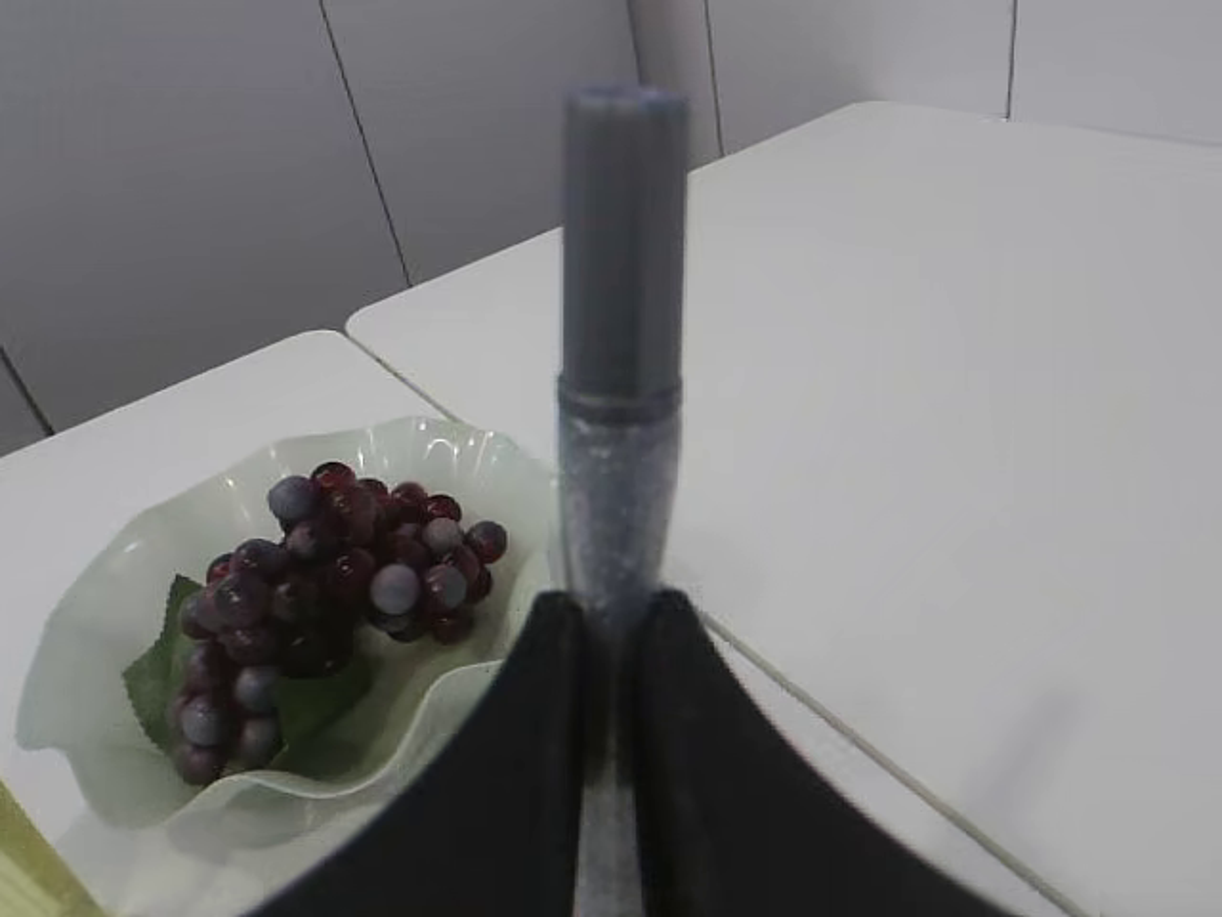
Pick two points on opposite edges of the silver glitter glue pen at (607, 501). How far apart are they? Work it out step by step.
Physical size ≈ 1.2 cm
Edge pixels: (563, 501), (671, 503)
Size in the image = √((671 − 563)² + (503 − 501)²) = 108 px
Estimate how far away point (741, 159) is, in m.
0.906
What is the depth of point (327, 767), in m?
0.363
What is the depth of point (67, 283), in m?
0.937
